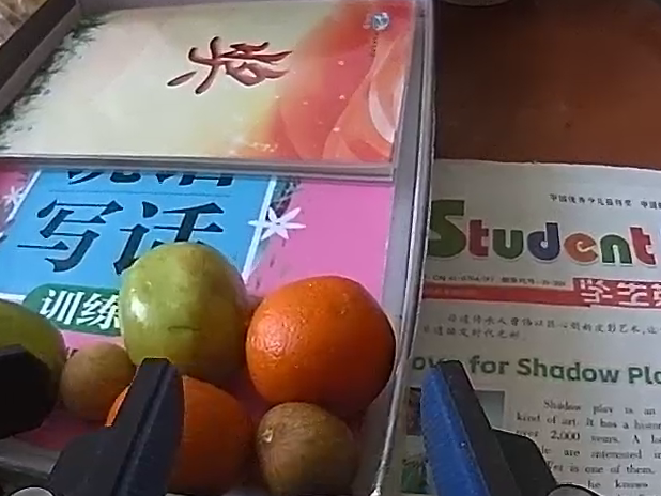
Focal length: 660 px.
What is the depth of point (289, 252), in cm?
23.5
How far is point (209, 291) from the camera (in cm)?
17.7
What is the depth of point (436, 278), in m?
0.230
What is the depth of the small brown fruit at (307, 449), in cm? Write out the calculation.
Physical size ≈ 2.4 cm
Opposite edges: (256, 453), (356, 447)
Size in the image = √((356 − 256)² + (453 − 447)²) = 100 px
Distance from the camera = focal length × physical size / size in the image = 660 × 2.4 / 100 = 15.8 cm
